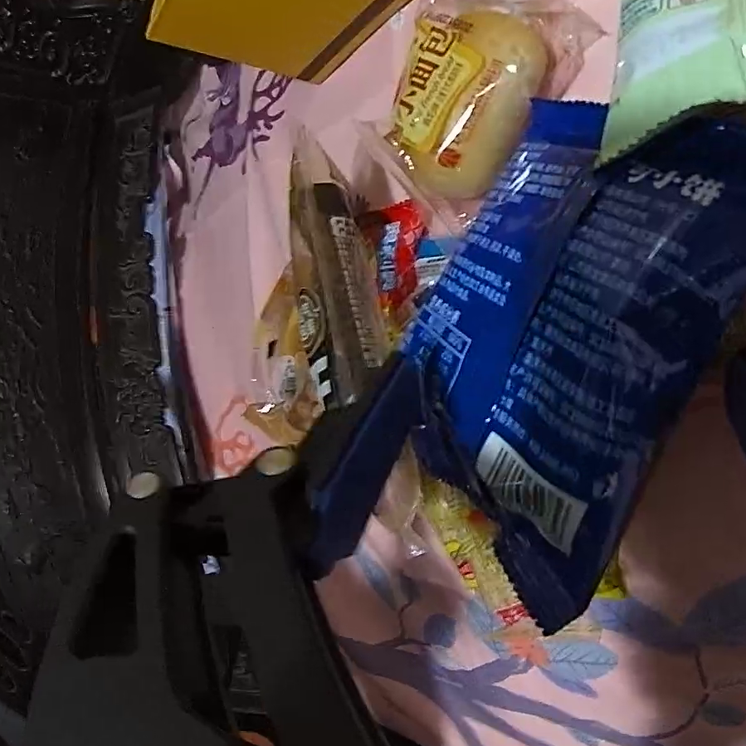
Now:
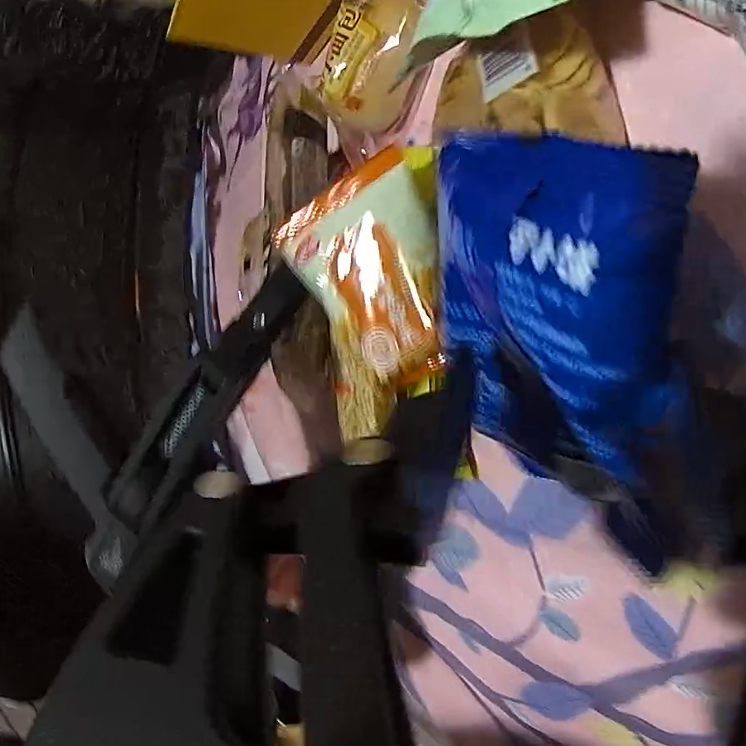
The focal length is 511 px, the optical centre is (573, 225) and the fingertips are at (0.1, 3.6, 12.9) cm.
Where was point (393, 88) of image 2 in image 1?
[506, 143]
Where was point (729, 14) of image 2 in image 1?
out of view
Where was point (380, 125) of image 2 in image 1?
[468, 190]
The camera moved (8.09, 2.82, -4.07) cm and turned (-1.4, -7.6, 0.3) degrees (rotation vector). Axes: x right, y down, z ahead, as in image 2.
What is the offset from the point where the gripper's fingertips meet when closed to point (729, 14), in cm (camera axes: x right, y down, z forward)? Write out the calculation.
Same point in image 1: out of view, so can't triangulate
Estimated depth ≈ 12.0 cm
Right of the camera ≈ 4.0 cm
Down from the camera ≈ -5.5 cm
From the fingertips = (right, down, depth) - fingertips = (4.0, -5.5, 12.0) - (0.1, 3.6, 12.9) = (3.9, -9.1, -0.9) cm
Is that point where the fingertips would close? no
